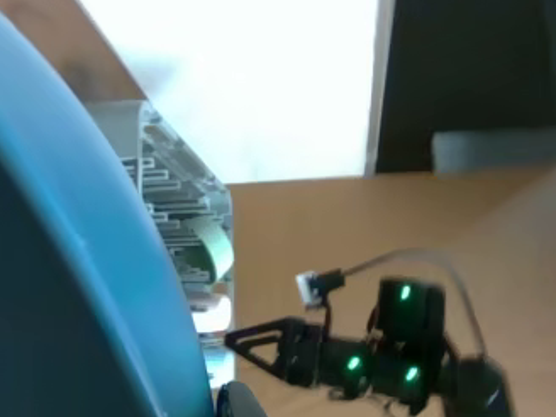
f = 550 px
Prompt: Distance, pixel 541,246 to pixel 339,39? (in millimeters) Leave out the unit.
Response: 636

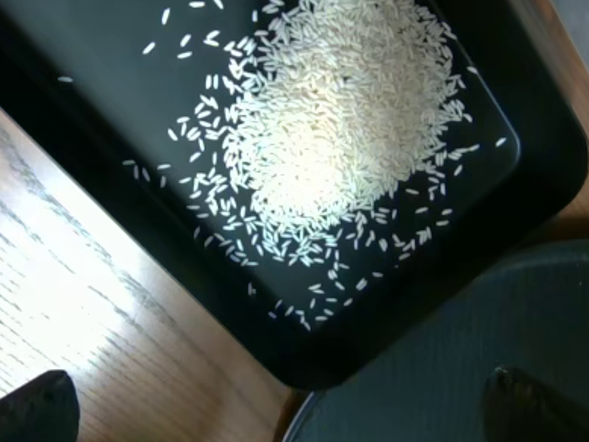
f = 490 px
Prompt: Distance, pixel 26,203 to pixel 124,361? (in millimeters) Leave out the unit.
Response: 101

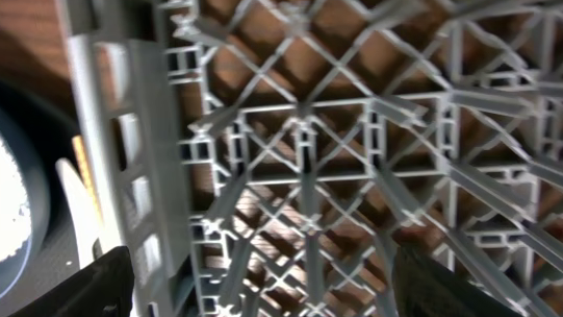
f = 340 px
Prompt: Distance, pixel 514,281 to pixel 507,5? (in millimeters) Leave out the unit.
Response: 209

